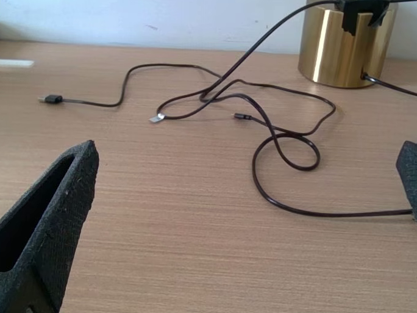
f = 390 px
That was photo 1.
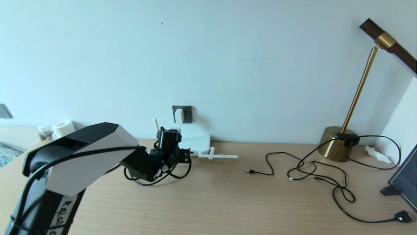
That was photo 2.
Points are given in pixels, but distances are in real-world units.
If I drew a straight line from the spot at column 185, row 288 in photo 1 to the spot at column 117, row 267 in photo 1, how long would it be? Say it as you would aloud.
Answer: Six centimetres.
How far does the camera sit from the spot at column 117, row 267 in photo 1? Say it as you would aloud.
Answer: Thirty centimetres.
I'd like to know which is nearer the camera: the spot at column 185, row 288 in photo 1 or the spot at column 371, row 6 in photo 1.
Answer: The spot at column 185, row 288 in photo 1.
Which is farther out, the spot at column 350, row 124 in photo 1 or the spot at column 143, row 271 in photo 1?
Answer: The spot at column 350, row 124 in photo 1.
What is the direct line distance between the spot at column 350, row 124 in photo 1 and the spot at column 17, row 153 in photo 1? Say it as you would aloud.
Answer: Thirty-eight centimetres.
